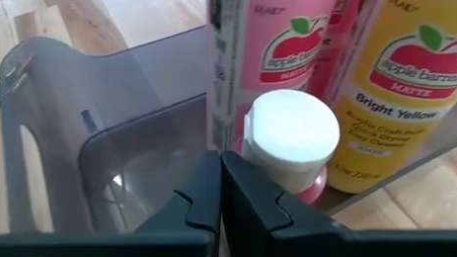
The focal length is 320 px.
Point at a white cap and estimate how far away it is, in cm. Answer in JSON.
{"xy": [291, 125], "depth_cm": 9.5}
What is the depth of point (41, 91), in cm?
17.3
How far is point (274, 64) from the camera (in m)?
0.118
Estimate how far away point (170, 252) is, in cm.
3.4
